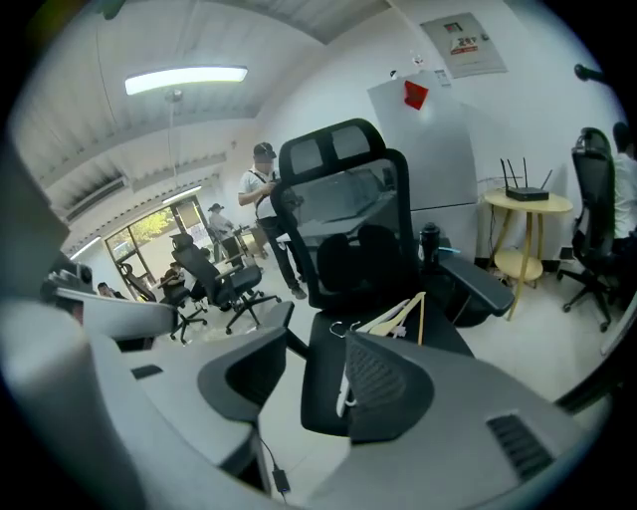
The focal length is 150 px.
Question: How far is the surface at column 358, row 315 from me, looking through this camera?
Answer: 55.0 cm

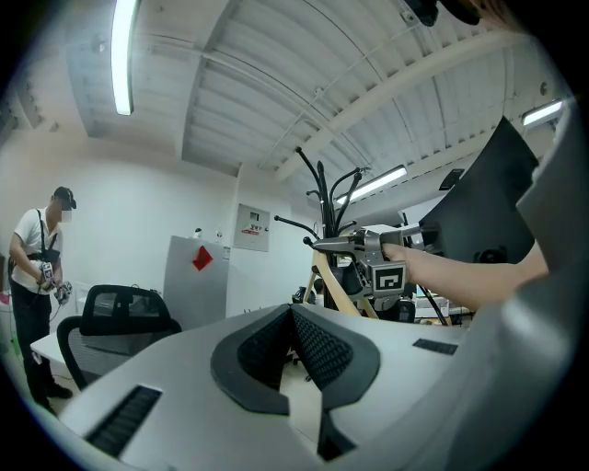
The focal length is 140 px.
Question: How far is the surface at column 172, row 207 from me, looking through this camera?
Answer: 135.7 cm

